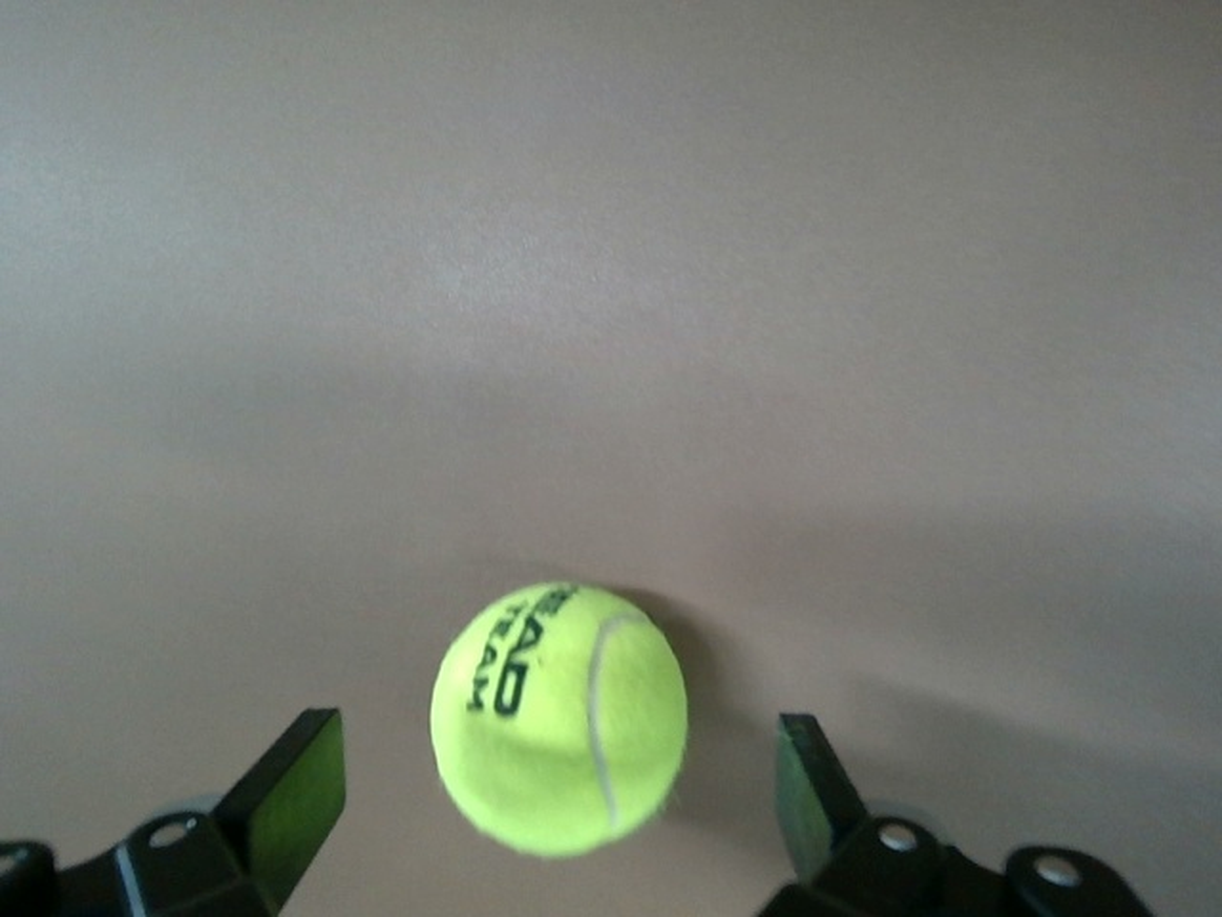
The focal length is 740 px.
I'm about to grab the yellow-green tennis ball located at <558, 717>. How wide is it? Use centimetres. 6.5 centimetres
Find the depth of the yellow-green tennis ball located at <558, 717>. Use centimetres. 17.3 centimetres
